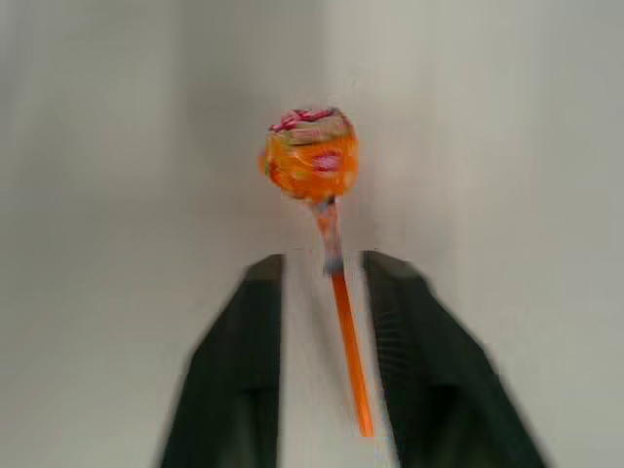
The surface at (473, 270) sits 12 centimeters from the camera.
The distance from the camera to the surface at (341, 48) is 13 centimeters.
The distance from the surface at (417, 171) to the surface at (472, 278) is 4 centimeters.
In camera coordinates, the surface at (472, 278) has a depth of 12 centimeters.
